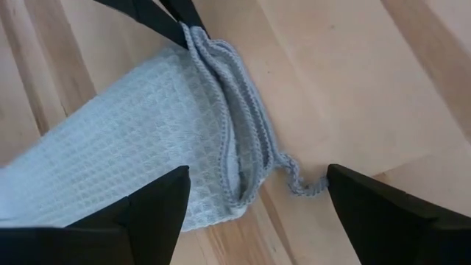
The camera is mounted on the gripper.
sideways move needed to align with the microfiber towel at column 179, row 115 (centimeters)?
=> About 4.5 cm left, I think.
